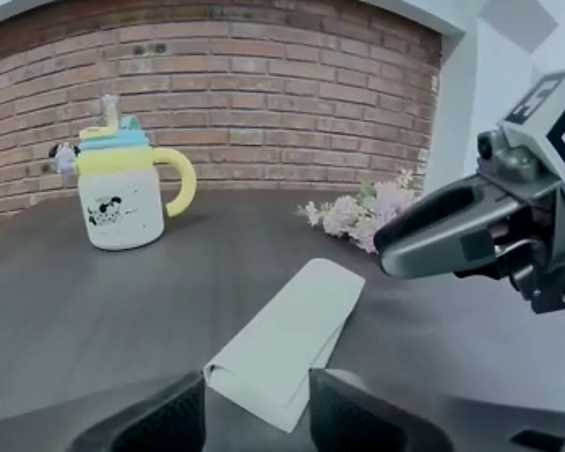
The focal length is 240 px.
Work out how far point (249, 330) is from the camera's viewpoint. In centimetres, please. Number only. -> 14.7
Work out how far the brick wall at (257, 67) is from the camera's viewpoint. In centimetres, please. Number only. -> 73.4
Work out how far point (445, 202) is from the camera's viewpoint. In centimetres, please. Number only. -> 19.8
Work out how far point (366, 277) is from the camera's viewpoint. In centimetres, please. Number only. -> 28.6
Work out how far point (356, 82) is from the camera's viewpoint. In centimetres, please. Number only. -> 82.5
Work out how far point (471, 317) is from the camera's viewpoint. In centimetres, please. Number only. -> 21.9
